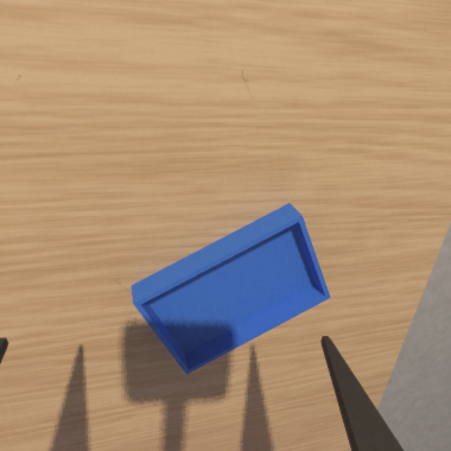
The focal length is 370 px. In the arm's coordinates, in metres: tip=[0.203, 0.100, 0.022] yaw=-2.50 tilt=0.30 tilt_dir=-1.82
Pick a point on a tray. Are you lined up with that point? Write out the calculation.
Tray: at (233, 288)
Going straight down, the gripper lands at: (139, 211)
Error right in the image ≈ 0.054 m
Error up in the image ≈ -0.060 m
Image right, in the arm's axes = (cos(yaw), sin(yaw)) = (cos(-2.50), sin(-2.50)) = (-0.801, -0.598)
Image up, in the arm's axes = (-sin(yaw), cos(yaw)) = (0.598, -0.801)
Move = error right · image right + error up · image up = 0.054 · (-0.801, -0.598) + (-0.060) · (0.598, -0.801) = (-0.079, 0.016) m
Goal = tip + move = (0.203, 0.100) + (-0.079, 0.016) = (0.124, 0.116) m
Distance to move = √((-0.079)² + 0.016²) = 0.081 m
Lined up (within 0.02 m)? 0.081 ≥ 0.02, so no
